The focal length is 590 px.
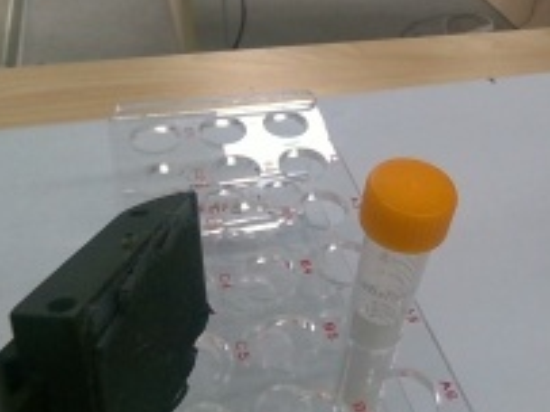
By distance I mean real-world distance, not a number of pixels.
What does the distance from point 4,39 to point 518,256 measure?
1.809m

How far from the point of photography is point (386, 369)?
5.90 inches

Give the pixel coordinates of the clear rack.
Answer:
(264, 340)

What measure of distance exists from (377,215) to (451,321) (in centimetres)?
13.9

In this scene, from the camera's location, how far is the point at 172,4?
1820 mm

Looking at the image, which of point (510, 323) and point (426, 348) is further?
point (510, 323)

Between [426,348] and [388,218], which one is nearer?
[388,218]

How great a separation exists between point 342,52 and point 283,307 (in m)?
0.329

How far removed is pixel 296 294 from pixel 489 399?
105 millimetres

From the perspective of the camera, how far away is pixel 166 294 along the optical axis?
0.083 m

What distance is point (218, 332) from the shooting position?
6.30 inches

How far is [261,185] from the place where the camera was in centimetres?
20.4

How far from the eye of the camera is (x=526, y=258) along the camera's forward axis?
273 mm

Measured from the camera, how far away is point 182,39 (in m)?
1.643

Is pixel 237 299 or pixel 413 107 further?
pixel 413 107

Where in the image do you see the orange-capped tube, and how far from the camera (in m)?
(396, 275), 0.136 m

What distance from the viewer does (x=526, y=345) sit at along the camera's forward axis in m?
0.237

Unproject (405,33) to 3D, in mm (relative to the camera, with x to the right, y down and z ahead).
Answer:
(431, -569, 1910)

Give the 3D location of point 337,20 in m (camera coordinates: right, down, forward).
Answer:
(0.213, -0.619, 1.966)
